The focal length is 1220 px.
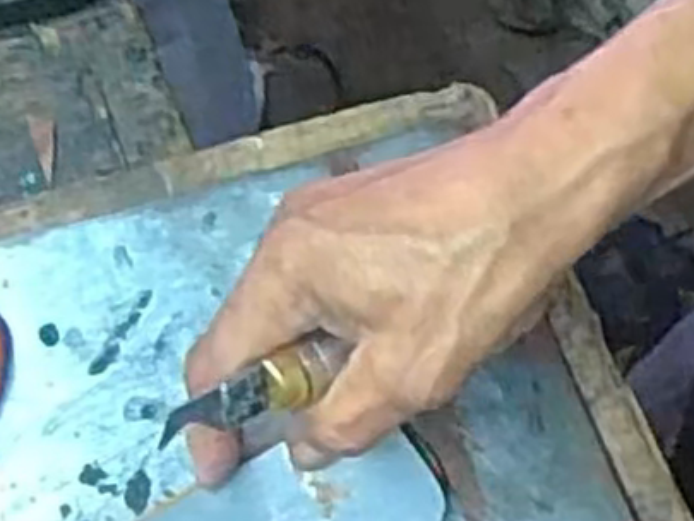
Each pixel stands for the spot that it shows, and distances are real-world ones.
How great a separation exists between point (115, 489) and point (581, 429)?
0.152 meters

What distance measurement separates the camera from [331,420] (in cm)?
35.6

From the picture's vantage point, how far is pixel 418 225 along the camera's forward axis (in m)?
0.333

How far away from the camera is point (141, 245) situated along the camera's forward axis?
426 mm

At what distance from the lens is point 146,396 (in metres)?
0.406

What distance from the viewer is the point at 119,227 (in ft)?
1.404

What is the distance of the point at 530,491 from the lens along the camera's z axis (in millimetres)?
397

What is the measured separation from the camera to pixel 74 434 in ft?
1.311

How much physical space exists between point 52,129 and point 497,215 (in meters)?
0.227

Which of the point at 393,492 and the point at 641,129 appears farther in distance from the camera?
the point at 393,492

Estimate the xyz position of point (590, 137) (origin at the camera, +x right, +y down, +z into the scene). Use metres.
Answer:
(0.065, -0.033, 0.326)

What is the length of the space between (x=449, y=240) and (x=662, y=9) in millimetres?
88

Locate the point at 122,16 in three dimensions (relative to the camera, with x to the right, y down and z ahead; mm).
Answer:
(-96, -104, 518)

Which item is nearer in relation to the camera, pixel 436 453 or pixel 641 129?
pixel 641 129

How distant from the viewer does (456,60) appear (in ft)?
5.520

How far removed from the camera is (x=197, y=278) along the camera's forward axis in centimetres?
42.3

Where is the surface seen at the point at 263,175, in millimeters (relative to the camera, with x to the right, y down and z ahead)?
(-30, -31, 440)

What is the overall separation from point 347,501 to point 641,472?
100mm

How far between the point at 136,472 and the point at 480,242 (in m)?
0.144

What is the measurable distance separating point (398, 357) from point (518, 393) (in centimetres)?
8.1
